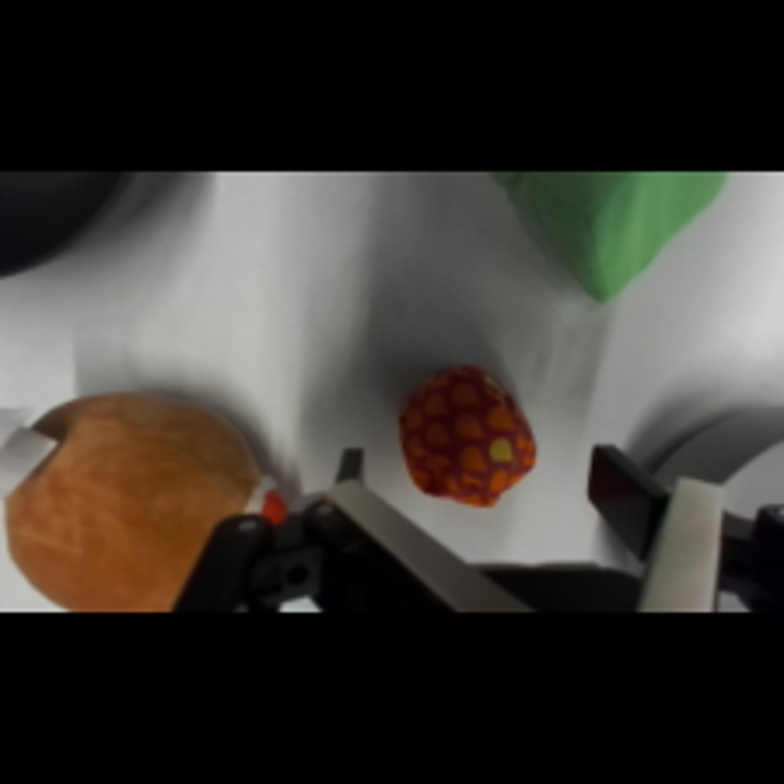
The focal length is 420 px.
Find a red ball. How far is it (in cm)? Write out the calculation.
Position in the image: (467, 435)
Opposite edges: (414, 393), (508, 487)
Size in pixels = √((508 − 414)² + (487 − 393)²) = 133 px
True size ≈ 6.1 cm
Depth = focal length × true size ÷ size in pixels = 420 × 6.1 ÷ 133 = 19.3 cm
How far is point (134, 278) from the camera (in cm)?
21.0
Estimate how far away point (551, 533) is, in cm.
26.1
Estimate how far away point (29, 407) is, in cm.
22.3
